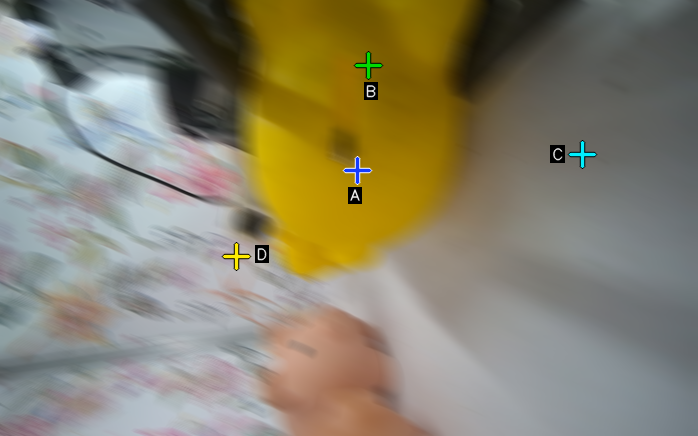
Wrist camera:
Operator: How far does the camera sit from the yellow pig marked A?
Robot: 8.4 cm
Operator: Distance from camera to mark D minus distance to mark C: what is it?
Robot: 72.8 cm
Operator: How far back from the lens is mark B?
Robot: 7.3 cm
